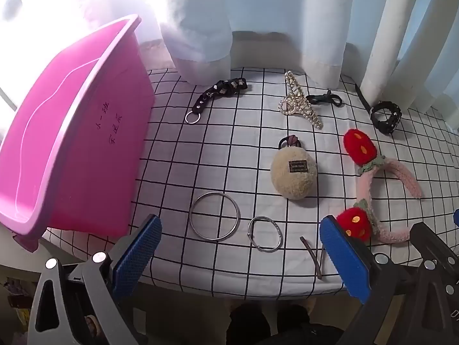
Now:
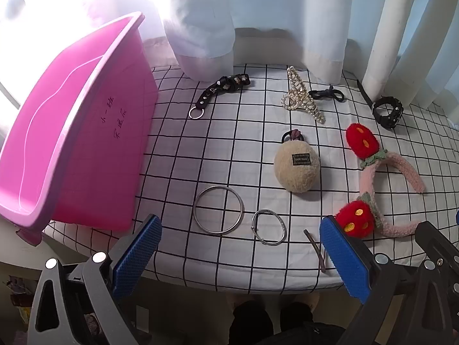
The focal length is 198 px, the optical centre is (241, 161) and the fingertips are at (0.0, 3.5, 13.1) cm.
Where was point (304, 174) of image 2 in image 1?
[301, 181]
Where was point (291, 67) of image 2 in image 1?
[289, 71]
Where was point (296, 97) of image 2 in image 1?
[294, 102]
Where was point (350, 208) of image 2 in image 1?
[347, 214]
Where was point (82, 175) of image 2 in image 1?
[78, 181]
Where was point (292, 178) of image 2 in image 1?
[289, 185]
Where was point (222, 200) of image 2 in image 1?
[218, 207]
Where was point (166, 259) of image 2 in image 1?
[162, 265]
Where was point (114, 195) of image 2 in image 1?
[110, 201]
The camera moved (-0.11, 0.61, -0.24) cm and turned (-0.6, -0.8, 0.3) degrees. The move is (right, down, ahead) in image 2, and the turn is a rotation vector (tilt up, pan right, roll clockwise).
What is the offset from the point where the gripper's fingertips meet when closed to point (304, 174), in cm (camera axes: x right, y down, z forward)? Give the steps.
Same point in image 1: (301, 181)
Lens distortion: small
Without the rotation = (301, 181) rotated by (0.6, 0.8, -0.3) degrees = (304, 179)
Parallax in y = 179 - 174 = 5 px, too small to triangulate
Depth: about 25.4 cm
Right of the camera: about 8.5 cm
Down from the camera: about 1.8 cm
From the fingertips = (right, down, depth) - fingertips = (8.5, 1.8, 25.4) - (0.0, 3.5, 13.1) = (8.5, -1.7, 12.3) cm
Between the fingers? no
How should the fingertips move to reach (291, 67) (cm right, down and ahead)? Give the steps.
Same point in image 1: (289, 71)
Lens distortion: too large to triangulate
Depth: about 29.0 cm
Right of the camera: about 8.3 cm
Down from the camera: about -15.4 cm
From the fingertips = (right, down, depth) - fingertips = (8.3, -15.4, 29.0) - (0.0, 3.5, 13.1) = (8.3, -18.9, 15.9) cm
Between the fingers? no
